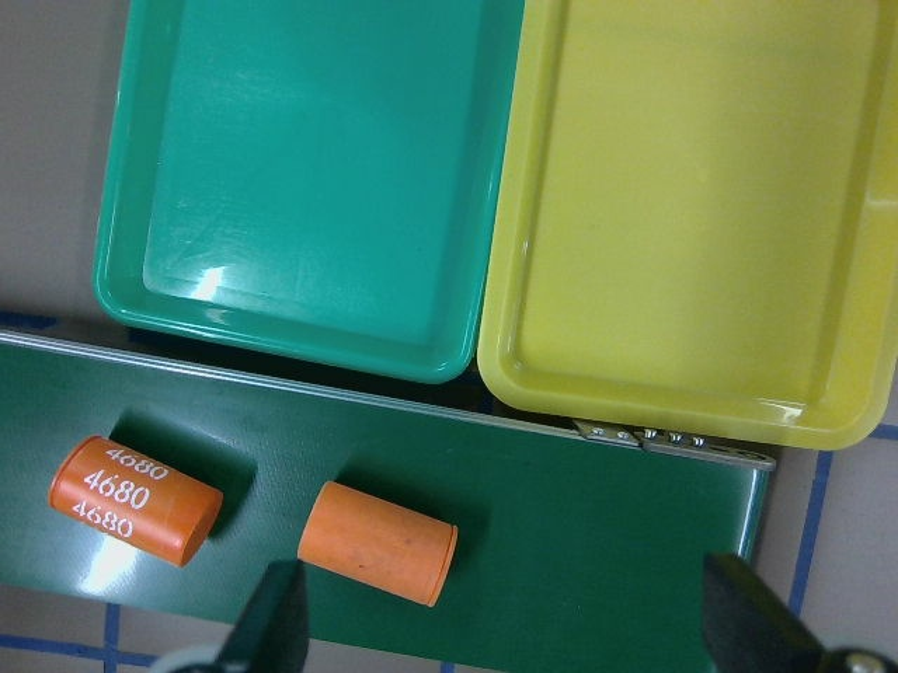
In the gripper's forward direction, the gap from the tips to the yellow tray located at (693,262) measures 28.4 cm.
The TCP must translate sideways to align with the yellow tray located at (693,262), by 14.8 cm to the right.
